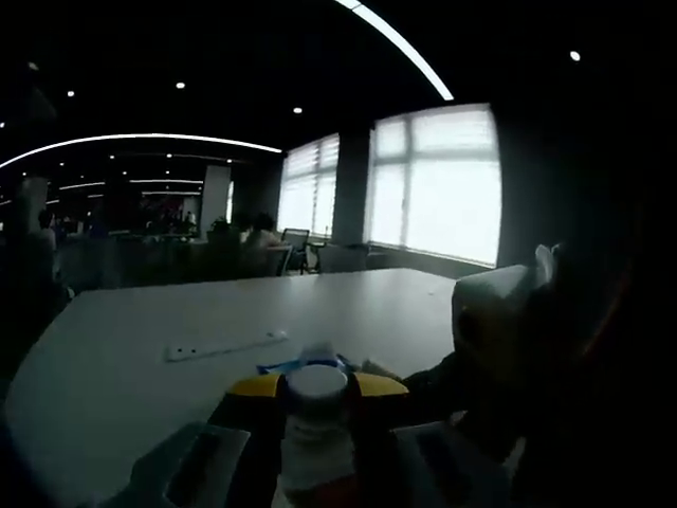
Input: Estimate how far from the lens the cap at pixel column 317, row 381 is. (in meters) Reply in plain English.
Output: The camera is separated from the cap at pixel column 317, row 381 by 0.098 m.
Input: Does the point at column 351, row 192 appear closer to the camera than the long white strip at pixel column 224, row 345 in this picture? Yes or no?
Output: No
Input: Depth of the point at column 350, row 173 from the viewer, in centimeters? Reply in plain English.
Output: The estimated depth of the point at column 350, row 173 from the camera is 301.2 cm.
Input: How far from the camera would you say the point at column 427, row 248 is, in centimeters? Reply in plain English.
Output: The point at column 427, row 248 appears at a camera distance of 230.7 cm.
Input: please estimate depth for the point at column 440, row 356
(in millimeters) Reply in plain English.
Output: Seen from the camera, the point at column 440, row 356 lies at a depth of 434 mm.
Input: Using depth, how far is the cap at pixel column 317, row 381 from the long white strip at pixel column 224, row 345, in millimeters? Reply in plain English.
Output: The cap at pixel column 317, row 381 and the long white strip at pixel column 224, row 345 sit about 422 mm from each other.
